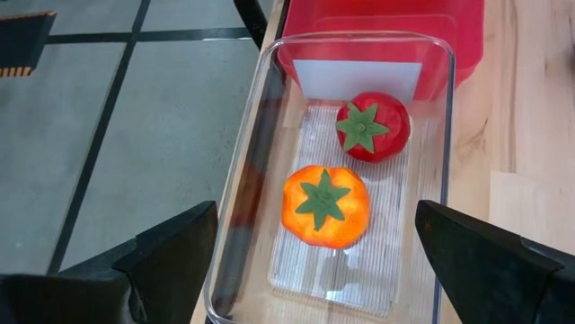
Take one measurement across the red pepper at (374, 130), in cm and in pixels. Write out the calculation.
Actual size ≈ 6.3 cm
Edge pixels: (359, 94), (386, 158)
Size in pixels = √((386 − 359)² + (158 − 94)²) = 69 px
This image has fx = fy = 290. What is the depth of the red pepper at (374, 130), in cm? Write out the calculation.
Depth = focal length × actual size ÷ size in pixels = 290 × 6.3 ÷ 69 = 26.5 cm
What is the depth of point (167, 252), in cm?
7.2
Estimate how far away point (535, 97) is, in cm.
28.2
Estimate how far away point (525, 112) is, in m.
0.28
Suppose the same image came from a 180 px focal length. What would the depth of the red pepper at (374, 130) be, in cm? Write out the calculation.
Depth = focal length × actual size ÷ size in pixels = 180 × 6.3 ÷ 69 = 16.4 cm
